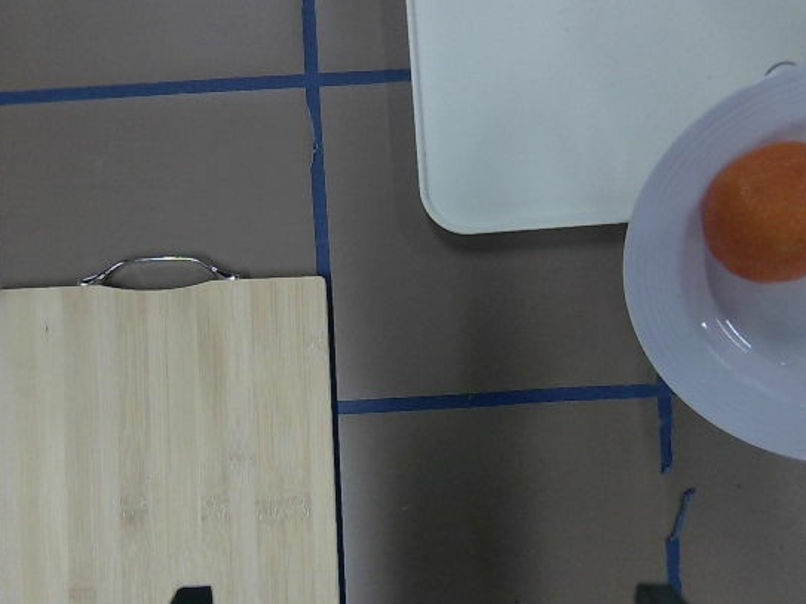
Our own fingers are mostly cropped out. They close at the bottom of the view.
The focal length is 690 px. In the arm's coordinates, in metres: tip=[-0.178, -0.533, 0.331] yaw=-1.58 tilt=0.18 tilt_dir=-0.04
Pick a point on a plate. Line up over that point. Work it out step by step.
Plate: at (744, 349)
Where the gripper would land: (384, 465)
Gap right in the image ≈ 0.196 m
Gap up in the image ≈ 0.072 m
Image right, in the arm's axes = (cos(yaw), sin(yaw)) = (cos(-1.58), sin(-1.58)) = (-0.009, -1.000)
Image up, in the arm's axes = (-sin(yaw), cos(yaw)) = (1.000, -0.009)
Move = gap right × image right + gap up × image up = 0.196 × (-0.009, -1.000) + 0.072 × (1.000, -0.009) = (0.070, -0.197) m
Goal = tip + move = (-0.178, -0.533) + (0.070, -0.197) = (-0.108, -0.730) m
Length of the move = √(0.070² + (-0.197)²) = 0.209 m
Already lined up (within 0.02 m)? 0.209 ≥ 0.02, so no
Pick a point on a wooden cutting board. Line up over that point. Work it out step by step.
Wooden cutting board: at (164, 445)
Where the gripper would land: (384, 465)
Gap right in the image ≈ -0.155 m
Gap up in the image ≈ 0.018 m
Image right, in the arm's axes = (cos(yaw), sin(yaw)) = (cos(-1.58), sin(-1.58)) = (-0.009, -1.000)
Image up, in the arm's axes = (-sin(yaw), cos(yaw)) = (1.000, -0.009)
Move = gap right × image right + gap up × image up = -0.155 × (-0.009, -1.000) + 0.018 × (1.000, -0.009) = (0.019, 0.155) m
Goal = tip + move = (-0.178, -0.533) + (0.019, 0.155) = (-0.159, -0.378) m
Length of the move = √(0.019² + 0.155²) = 0.156 m
Already lined up (within 0.02 m)? 0.156 ≥ 0.02, so no
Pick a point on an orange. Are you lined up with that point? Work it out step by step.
Orange: at (768, 212)
Where the gripper would land: (384, 465)
Gap right in the image ≈ 0.190 m
Gap up in the image ≈ 0.137 m
Image right, in the arm's axes = (cos(yaw), sin(yaw)) = (cos(-1.58), sin(-1.58)) = (-0.009, -1.000)
Image up, in the arm's axes = (-sin(yaw), cos(yaw)) = (1.000, -0.009)
Move = gap right × image right + gap up × image up = 0.190 × (-0.009, -1.000) + 0.137 × (1.000, -0.009) = (0.135, -0.191) m
Goal = tip + move = (-0.178, -0.533) + (0.135, -0.191) = (-0.043, -0.724) m
Length of the move = √(0.135² + (-0.191)²) = 0.234 m
Lined up (within 0.02 m)? 0.234 ≥ 0.02, so no
